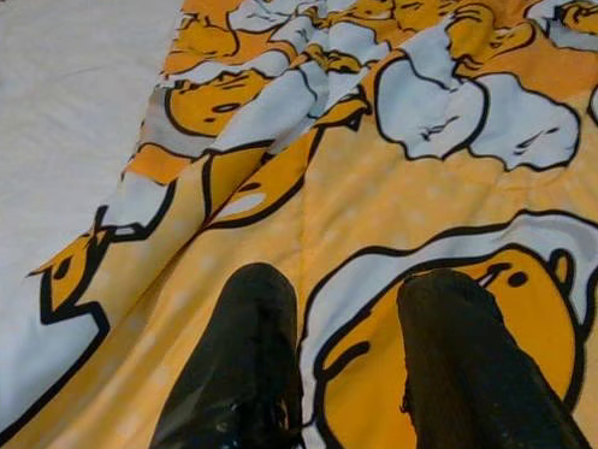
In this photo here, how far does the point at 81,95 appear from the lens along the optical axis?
59.7 centimetres

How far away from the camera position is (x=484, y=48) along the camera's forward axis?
515mm

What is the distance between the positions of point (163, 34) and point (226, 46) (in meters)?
0.15

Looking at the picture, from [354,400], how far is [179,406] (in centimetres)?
16.7

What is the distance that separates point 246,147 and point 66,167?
20.8 centimetres

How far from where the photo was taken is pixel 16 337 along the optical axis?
0.767 feet

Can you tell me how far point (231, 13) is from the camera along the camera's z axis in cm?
73.1

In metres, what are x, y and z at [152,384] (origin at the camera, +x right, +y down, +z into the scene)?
(-0.074, 0.081, 0.244)

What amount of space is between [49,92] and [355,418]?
581mm

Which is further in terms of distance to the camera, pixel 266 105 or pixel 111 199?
pixel 266 105

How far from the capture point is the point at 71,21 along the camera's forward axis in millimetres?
856

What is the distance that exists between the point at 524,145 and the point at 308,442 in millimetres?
274

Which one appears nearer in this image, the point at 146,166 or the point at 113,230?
the point at 113,230

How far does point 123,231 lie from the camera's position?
278 mm

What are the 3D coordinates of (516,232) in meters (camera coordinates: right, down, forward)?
(0.130, 0.005, 0.289)

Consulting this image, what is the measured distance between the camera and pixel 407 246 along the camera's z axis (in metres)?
0.29

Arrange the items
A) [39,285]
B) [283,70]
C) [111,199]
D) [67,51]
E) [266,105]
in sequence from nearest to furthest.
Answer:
[39,285], [111,199], [266,105], [283,70], [67,51]

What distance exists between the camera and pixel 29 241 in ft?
1.25

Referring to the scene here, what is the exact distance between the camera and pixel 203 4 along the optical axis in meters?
0.79

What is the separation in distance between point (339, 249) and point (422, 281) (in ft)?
0.63

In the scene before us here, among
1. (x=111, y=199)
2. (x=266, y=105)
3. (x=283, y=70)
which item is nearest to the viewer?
(x=111, y=199)

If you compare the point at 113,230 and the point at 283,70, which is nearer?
the point at 113,230

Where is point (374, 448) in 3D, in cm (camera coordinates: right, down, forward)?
(3.2, 9.5, 20.3)
